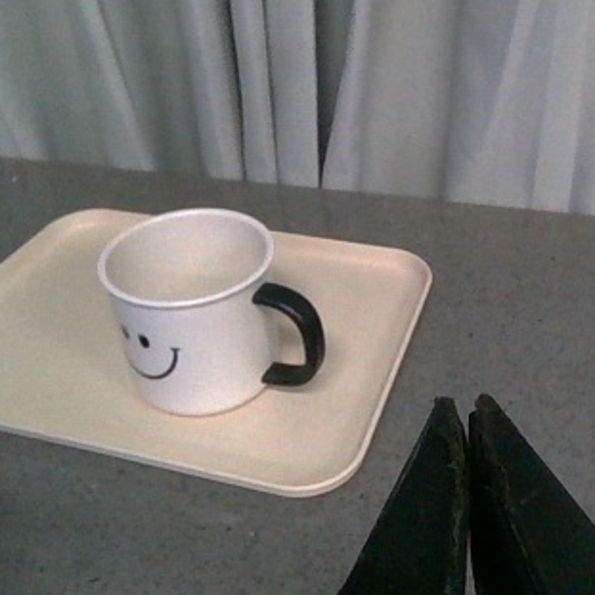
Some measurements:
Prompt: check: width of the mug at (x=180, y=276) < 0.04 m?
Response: no

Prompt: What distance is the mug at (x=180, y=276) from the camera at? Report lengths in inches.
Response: 17.7

